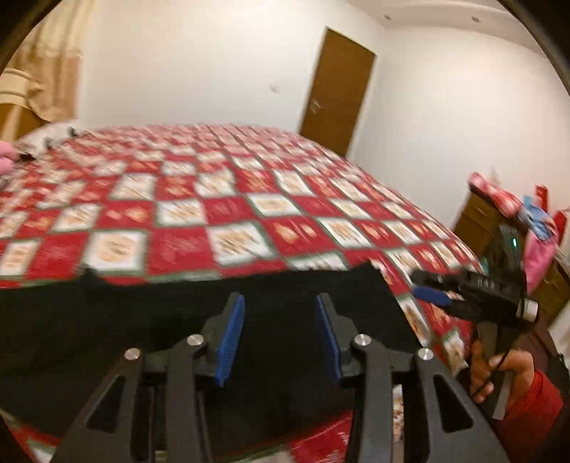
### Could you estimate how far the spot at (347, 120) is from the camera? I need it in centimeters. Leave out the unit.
253

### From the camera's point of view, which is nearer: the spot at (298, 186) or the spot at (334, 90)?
spot at (298, 186)

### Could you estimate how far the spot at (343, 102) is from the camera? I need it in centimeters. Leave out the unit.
233

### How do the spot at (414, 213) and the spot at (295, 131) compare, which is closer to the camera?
spot at (414, 213)

